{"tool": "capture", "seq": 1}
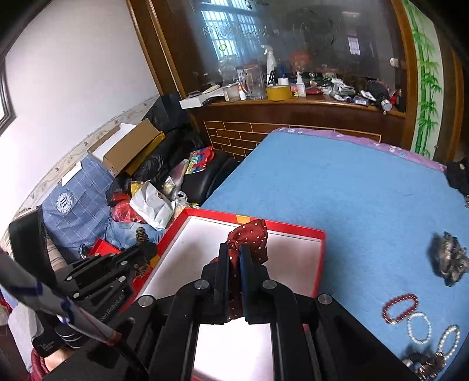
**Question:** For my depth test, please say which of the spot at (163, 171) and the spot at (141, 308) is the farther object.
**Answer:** the spot at (163, 171)

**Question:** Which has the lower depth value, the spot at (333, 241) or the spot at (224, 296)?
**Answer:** the spot at (224, 296)

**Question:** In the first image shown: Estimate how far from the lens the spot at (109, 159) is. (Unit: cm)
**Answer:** 73.0 centimetres

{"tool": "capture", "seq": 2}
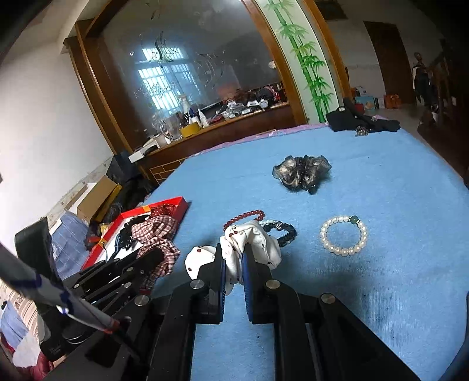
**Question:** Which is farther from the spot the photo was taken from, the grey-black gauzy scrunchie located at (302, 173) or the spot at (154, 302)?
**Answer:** the grey-black gauzy scrunchie located at (302, 173)

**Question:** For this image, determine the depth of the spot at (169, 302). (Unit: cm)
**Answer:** 6.4 centimetres

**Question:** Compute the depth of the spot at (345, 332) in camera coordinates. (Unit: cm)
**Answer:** 4.6 centimetres

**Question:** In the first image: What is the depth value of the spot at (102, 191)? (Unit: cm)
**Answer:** 92.1 centimetres

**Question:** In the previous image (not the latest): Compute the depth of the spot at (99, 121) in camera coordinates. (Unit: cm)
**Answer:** 98.7 centimetres

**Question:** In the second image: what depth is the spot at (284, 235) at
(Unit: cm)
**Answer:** 25.2 centimetres

